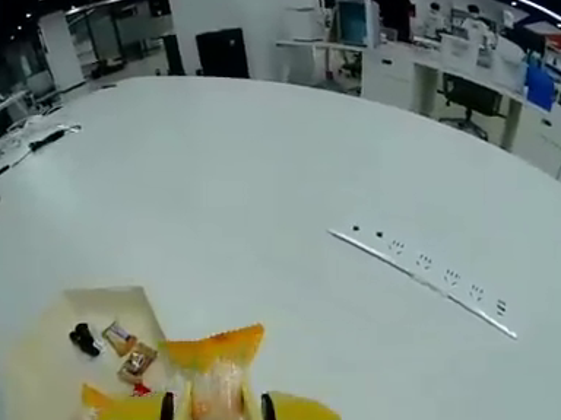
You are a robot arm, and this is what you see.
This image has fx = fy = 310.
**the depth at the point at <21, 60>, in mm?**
3857 mm

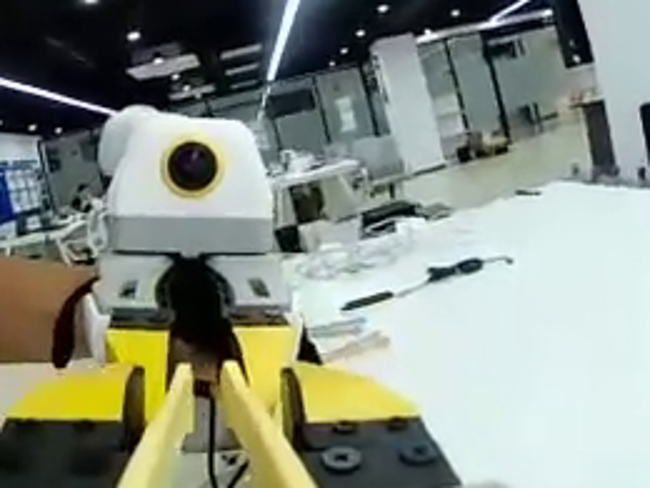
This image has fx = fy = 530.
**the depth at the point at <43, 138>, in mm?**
5395 mm

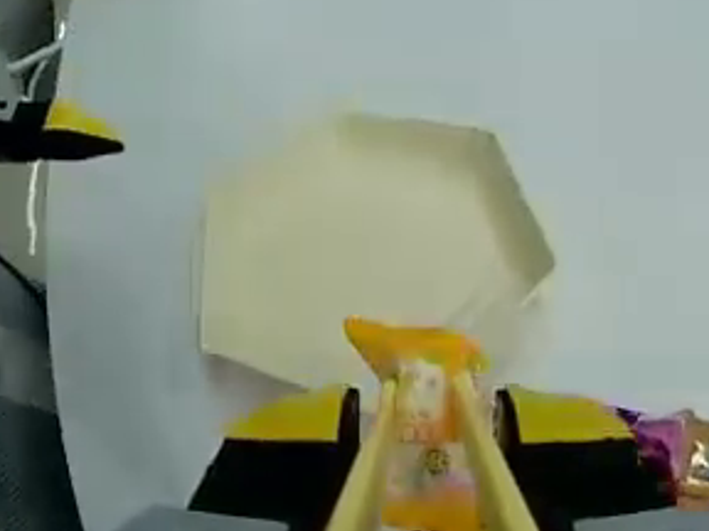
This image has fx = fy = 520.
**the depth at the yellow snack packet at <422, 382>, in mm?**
136 mm

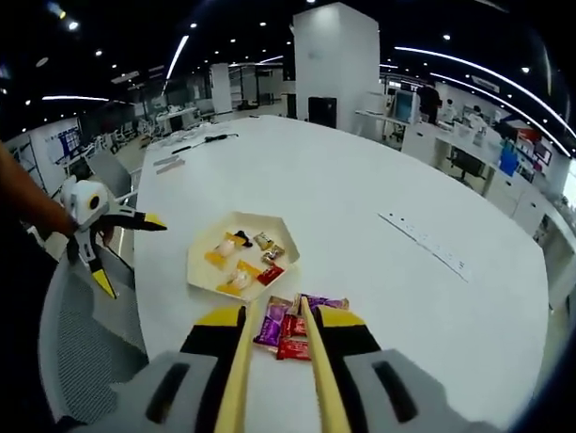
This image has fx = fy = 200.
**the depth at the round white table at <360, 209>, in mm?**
490 mm

